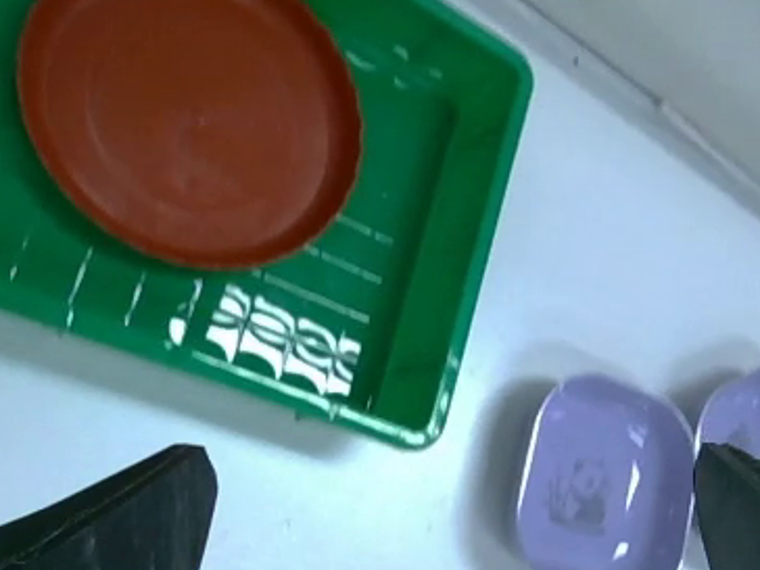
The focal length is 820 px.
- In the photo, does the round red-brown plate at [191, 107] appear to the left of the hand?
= Yes.
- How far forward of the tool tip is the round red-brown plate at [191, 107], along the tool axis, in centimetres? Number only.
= 29.6
